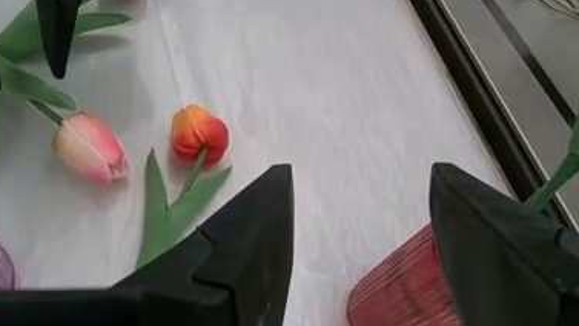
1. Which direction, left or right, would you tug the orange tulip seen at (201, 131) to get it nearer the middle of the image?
Right.
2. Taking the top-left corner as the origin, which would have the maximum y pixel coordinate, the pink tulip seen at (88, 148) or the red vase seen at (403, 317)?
The red vase.
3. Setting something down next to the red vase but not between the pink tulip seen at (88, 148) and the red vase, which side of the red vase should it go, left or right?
Right.
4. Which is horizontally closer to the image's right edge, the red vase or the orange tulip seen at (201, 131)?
The red vase.
